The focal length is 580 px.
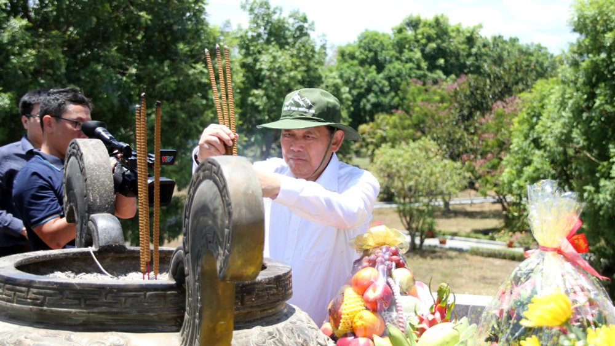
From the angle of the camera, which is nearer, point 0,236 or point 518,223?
point 0,236

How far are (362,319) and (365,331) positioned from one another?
0.04m

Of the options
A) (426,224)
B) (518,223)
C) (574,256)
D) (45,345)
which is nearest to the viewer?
(45,345)

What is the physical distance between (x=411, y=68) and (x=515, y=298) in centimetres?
3109

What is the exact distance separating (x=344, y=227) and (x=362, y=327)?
44cm

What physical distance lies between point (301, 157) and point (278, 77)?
1802 centimetres

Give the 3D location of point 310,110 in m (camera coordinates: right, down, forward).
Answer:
(0.02, -0.29, 2.62)

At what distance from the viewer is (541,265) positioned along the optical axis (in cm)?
193

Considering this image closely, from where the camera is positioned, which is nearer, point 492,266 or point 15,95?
point 15,95

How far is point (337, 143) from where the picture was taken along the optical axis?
2822mm

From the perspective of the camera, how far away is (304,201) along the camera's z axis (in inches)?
83.9

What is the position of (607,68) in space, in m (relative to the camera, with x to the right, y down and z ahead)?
(3.79, -1.32, 7.28)

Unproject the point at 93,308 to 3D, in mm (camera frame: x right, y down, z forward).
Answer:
(-551, 349, 1480)

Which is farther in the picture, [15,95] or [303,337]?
[15,95]

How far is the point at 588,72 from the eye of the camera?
7.43 m

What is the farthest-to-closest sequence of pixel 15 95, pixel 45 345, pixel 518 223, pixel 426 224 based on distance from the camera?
pixel 426 224, pixel 518 223, pixel 15 95, pixel 45 345

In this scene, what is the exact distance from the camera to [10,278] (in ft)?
5.09

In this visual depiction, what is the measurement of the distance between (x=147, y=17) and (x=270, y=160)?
19.0 feet

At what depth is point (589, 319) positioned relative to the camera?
1734 millimetres

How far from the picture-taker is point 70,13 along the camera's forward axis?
7488 millimetres

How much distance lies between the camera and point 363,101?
1195 inches

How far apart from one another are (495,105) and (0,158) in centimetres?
1821

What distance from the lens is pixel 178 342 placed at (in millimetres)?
1499
